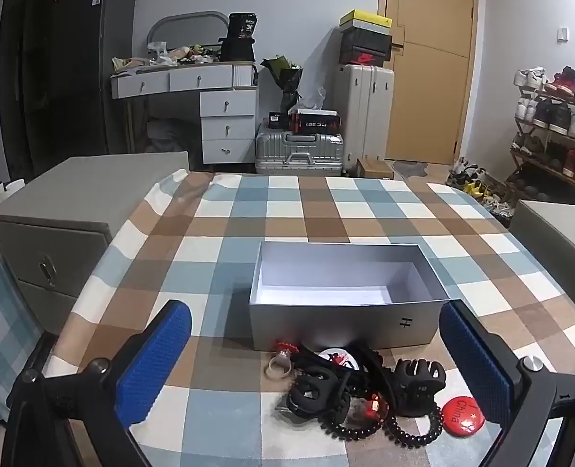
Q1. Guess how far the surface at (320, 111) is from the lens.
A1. Close to 1.47 m.

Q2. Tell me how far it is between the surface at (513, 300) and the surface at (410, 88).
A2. It comes to 2.19 m.

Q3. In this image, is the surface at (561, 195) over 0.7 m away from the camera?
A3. yes

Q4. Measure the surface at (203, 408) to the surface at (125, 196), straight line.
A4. approx 0.39 m

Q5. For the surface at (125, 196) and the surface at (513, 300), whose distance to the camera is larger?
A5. The surface at (125, 196), it's more distant.

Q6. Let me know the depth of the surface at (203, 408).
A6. That's 0.21 m.

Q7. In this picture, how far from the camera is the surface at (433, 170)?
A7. I'd say 2.14 m.

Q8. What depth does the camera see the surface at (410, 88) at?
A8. About 1.97 m.

